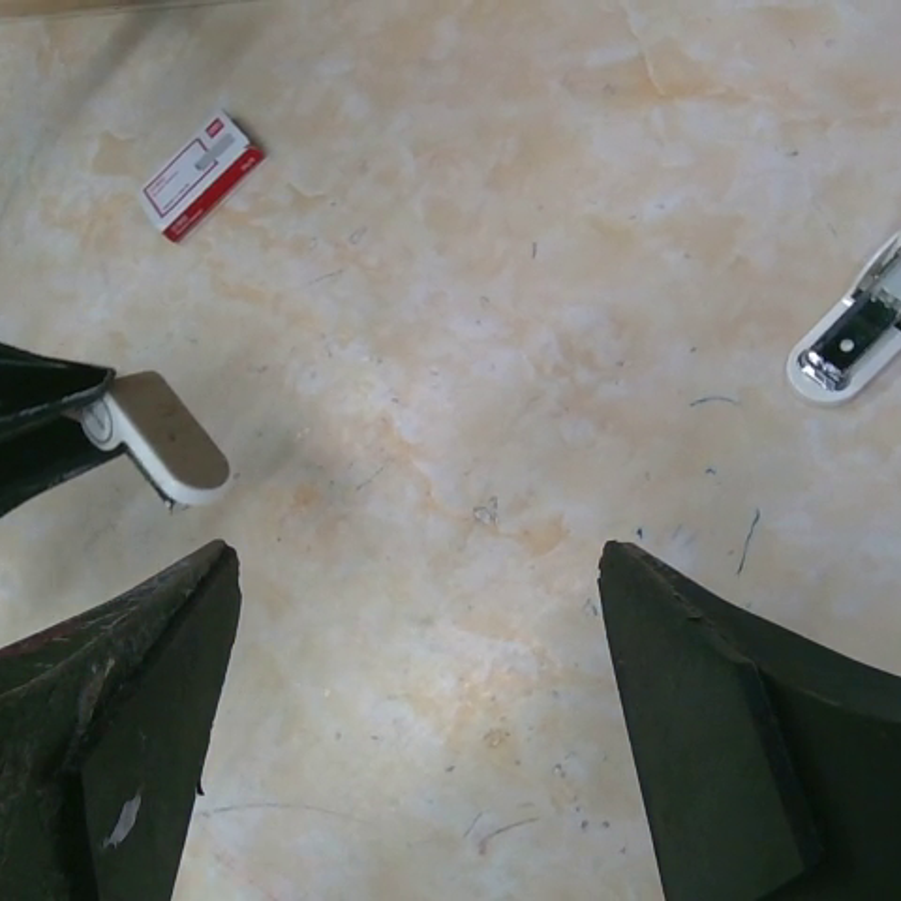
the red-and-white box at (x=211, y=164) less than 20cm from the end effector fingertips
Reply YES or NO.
NO.
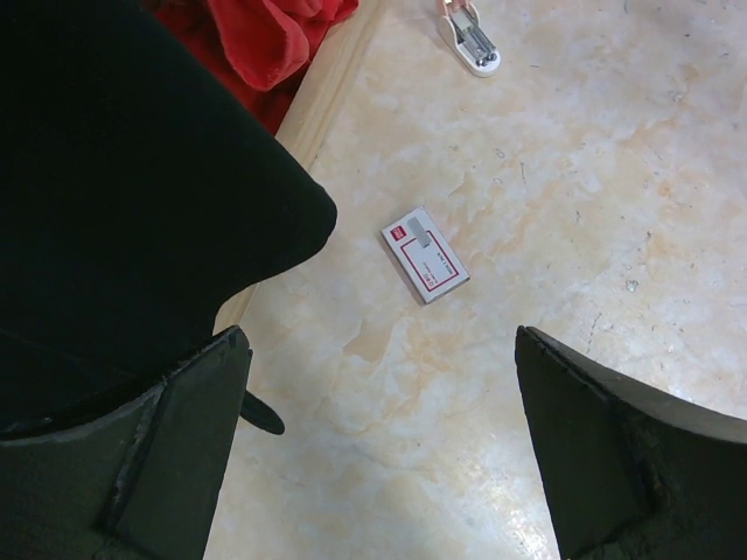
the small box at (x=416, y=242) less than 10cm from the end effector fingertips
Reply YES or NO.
NO.
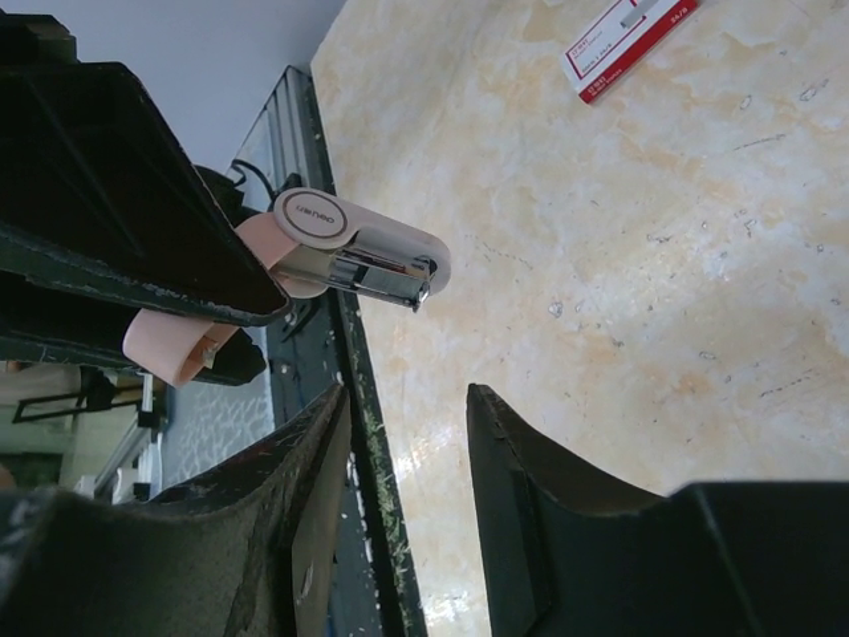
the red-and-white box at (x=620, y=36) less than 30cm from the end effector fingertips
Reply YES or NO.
YES.
